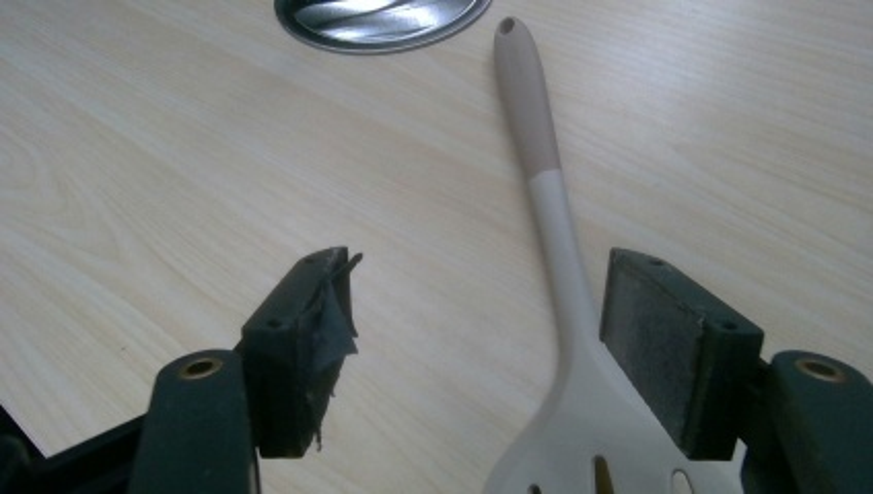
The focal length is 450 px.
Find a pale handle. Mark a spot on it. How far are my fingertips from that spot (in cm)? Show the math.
Where the fingertips would meet: pixel (471, 272), depth: about 11.2 cm
Pale handle: pixel (517, 56), depth: about 24.8 cm
Ahead = object depth - fingertip depth = 24.8 - 11.2 = 13.6 cm
Right of the fingertips: about 3.7 cm
Down from the fingertips: about -11.2 cm
Distance = sqrt(ahead^2 + right^2 + down^2) = sqrt(13.6^2 + 3.7^2 + (-11.2)^2) = 18.0 cm
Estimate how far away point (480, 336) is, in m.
0.170
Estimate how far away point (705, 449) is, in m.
0.072
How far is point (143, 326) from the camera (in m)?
0.183
